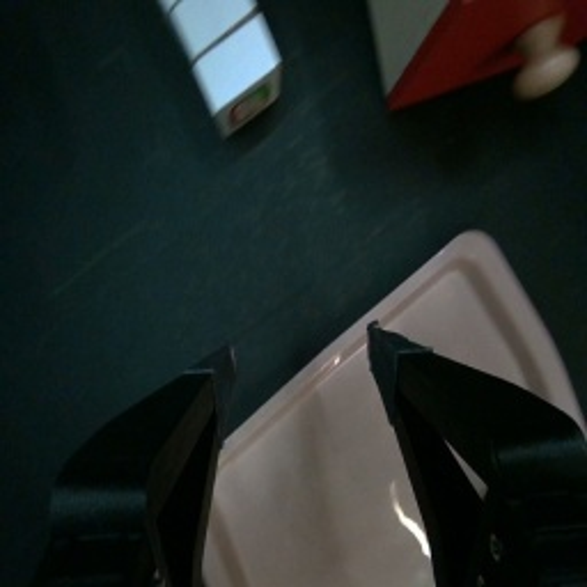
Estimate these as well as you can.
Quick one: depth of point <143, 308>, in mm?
About 233 millimeters.

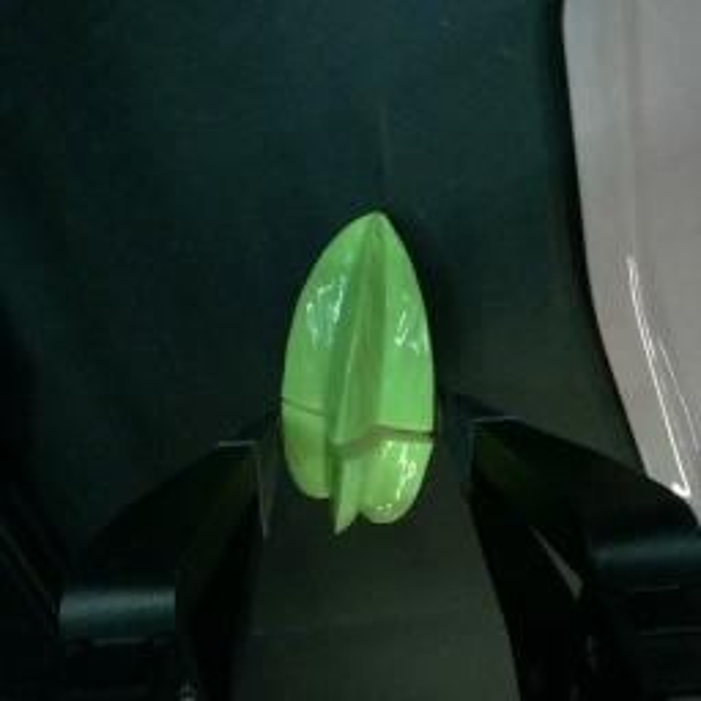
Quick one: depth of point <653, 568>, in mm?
About 72 millimeters.

